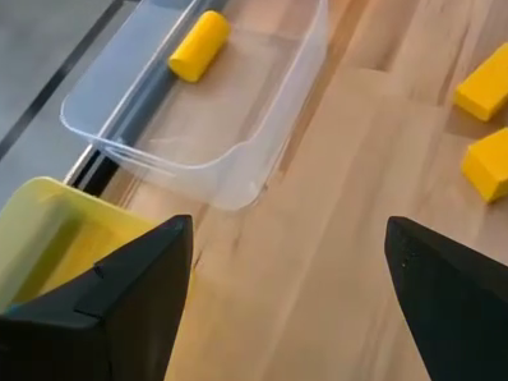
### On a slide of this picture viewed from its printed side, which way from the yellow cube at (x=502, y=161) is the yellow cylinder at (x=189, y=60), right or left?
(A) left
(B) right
A

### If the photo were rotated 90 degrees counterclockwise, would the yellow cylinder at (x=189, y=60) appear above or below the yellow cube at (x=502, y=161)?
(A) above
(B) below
B

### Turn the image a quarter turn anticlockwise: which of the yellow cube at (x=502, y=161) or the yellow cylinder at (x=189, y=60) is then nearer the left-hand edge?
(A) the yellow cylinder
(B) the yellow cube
A

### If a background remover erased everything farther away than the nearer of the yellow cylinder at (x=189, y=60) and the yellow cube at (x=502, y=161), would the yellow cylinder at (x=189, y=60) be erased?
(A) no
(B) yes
B

